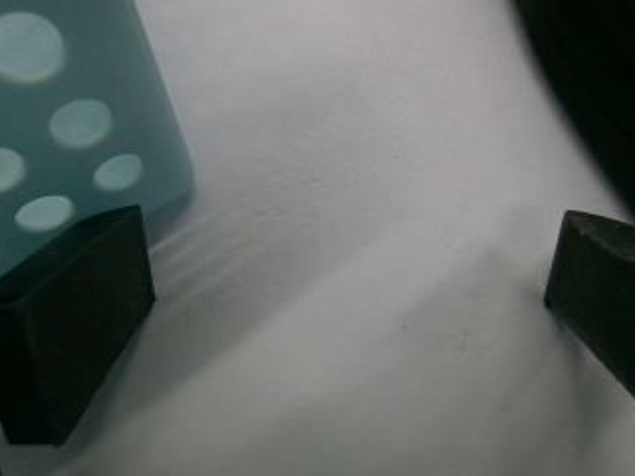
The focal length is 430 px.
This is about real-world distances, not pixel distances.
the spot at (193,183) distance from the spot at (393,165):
2 in.
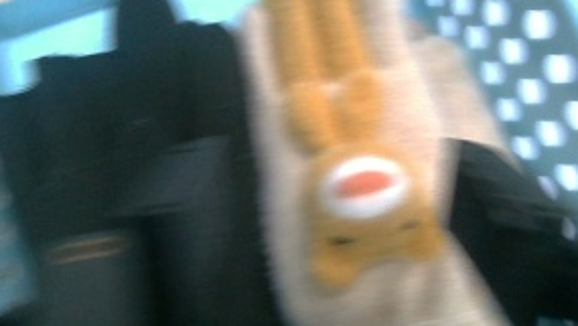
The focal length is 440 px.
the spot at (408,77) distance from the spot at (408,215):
2 in.
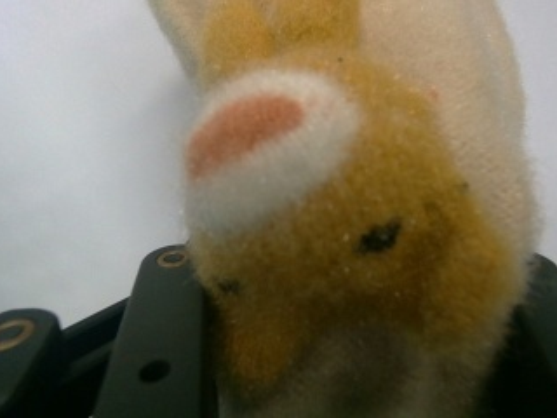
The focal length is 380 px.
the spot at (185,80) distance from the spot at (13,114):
3 in.
